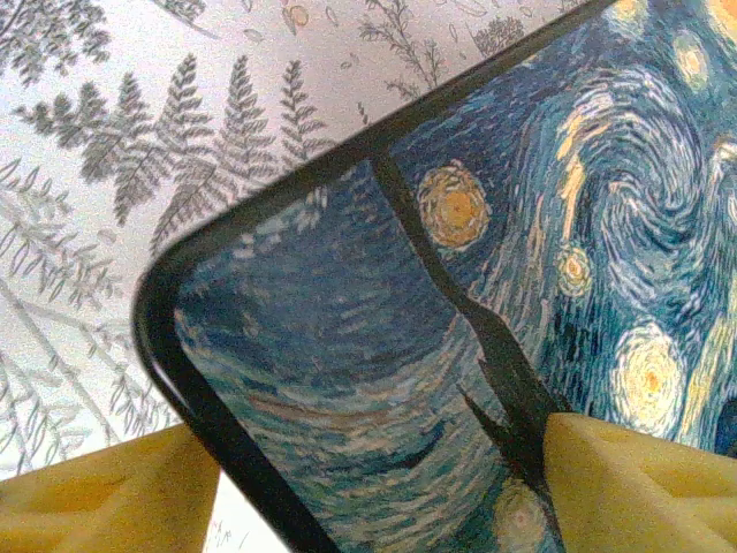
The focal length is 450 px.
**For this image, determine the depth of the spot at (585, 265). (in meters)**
0.104

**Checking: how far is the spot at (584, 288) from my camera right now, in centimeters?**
10.3

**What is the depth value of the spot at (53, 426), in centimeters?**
12.2

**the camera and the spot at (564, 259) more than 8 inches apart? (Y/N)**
N.

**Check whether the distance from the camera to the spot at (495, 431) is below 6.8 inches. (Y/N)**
Y.

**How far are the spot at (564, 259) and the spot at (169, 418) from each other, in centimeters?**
12.0

